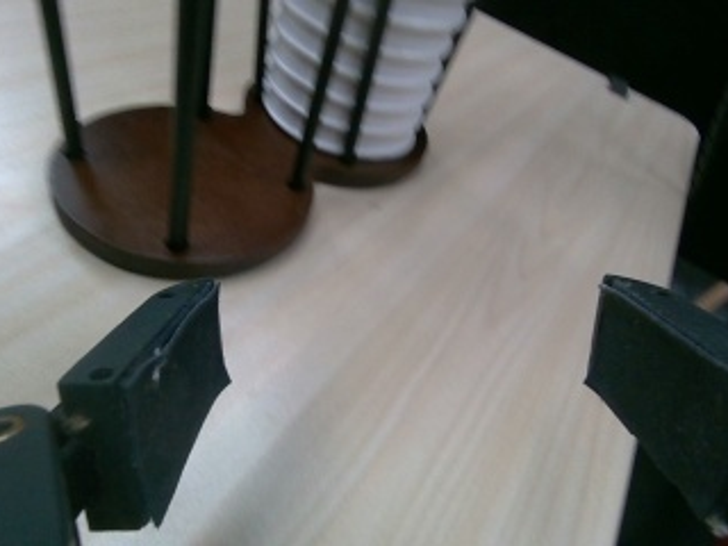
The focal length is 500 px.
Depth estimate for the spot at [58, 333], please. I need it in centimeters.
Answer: 15.8 cm.
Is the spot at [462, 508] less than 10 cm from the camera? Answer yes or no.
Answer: No.
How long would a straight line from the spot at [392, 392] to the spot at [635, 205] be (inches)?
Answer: 10.1 in.
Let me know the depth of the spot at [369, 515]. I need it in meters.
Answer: 0.149 m.
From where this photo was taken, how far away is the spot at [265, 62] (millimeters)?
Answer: 251 mm.
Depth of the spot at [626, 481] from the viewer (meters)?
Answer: 0.184 m.
